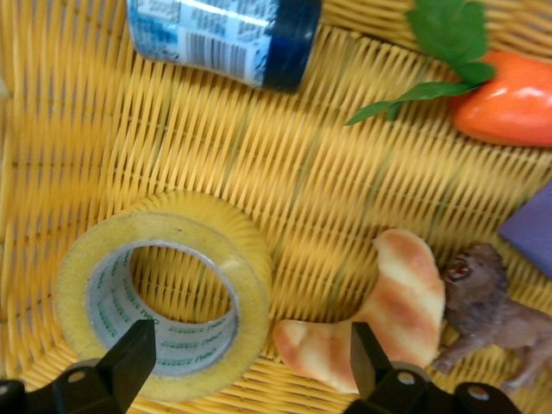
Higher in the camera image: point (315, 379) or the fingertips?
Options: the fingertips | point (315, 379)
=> the fingertips
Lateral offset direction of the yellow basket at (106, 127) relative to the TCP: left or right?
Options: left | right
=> left
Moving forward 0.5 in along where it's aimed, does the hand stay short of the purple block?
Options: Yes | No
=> Yes
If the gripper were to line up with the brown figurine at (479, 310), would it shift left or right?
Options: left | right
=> right
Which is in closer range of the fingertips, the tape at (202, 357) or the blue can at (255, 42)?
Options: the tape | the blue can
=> the tape
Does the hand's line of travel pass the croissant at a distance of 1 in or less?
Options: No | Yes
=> No
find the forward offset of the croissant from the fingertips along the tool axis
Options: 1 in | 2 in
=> 1 in
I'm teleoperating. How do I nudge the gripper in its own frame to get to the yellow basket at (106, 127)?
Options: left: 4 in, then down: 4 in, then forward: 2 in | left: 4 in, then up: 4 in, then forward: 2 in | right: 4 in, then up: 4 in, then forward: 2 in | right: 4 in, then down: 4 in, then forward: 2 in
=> left: 4 in, then up: 4 in, then forward: 2 in
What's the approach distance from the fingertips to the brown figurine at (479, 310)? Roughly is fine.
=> 1 in.
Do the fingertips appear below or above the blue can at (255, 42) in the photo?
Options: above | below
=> below
